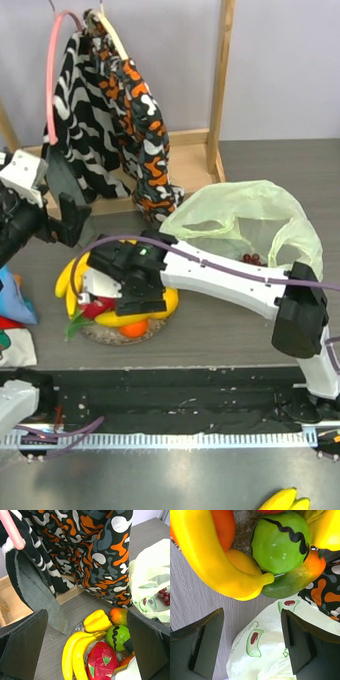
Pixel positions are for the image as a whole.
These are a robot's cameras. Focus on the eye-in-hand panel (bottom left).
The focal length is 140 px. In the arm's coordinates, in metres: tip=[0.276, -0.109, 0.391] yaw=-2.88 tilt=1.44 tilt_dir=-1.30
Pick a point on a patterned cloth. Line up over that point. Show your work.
Patterned cloth: at (96, 552)
Spot straight below the gripper: (92, 656)
Error right in the picture ≈ 0.017 m
Error up in the picture ≈ 0.199 m
Picture right, in the arm's axes = (cos(yaw), sin(yaw)) = (cos(-2.88), sin(-2.88)) = (-0.966, -0.259)
Picture up, in the arm's axes = (-sin(yaw), cos(yaw)) = (0.259, -0.966)
Move = error right × picture right + error up × picture up = 0.017 × (-0.966, -0.259) + 0.199 × (0.259, -0.966) = (0.035, -0.197) m
Target = tip + move = (0.276, -0.109) + (0.035, -0.197) = (0.311, -0.306) m
Length of the move = √(0.035² + (-0.197)²) = 0.200 m
Lined up before moving (within 0.02 m)? 0.200 ≥ 0.02, so no
